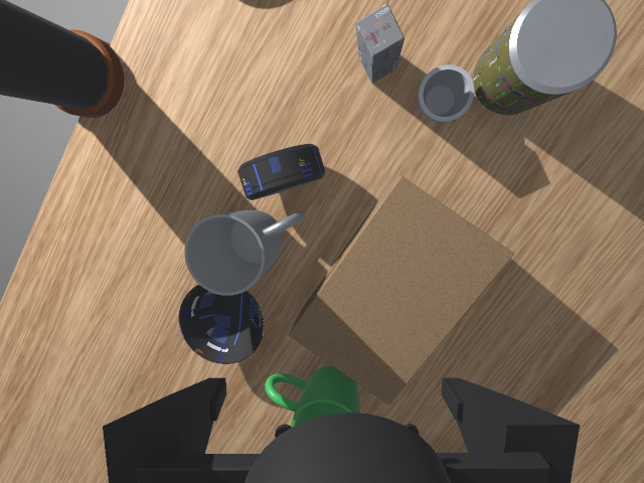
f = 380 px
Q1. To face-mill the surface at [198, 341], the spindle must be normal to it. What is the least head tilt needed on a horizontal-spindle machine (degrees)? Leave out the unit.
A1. 27

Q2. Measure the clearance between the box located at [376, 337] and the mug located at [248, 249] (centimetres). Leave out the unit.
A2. 5

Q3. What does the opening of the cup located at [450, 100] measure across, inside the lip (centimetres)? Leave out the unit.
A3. 4

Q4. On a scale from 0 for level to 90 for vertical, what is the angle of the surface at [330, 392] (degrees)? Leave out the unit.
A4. 89

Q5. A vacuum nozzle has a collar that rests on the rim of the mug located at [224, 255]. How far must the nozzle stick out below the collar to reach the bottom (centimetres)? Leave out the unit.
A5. 10

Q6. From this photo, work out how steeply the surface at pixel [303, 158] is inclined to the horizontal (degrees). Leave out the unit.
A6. 45

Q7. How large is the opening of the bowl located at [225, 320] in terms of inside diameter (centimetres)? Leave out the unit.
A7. 10

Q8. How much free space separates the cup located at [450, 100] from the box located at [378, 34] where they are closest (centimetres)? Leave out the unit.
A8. 3

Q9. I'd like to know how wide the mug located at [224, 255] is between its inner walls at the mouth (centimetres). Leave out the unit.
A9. 7

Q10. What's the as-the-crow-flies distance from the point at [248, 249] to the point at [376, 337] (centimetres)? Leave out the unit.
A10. 18

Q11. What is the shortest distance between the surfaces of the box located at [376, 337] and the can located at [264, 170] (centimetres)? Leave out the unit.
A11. 6

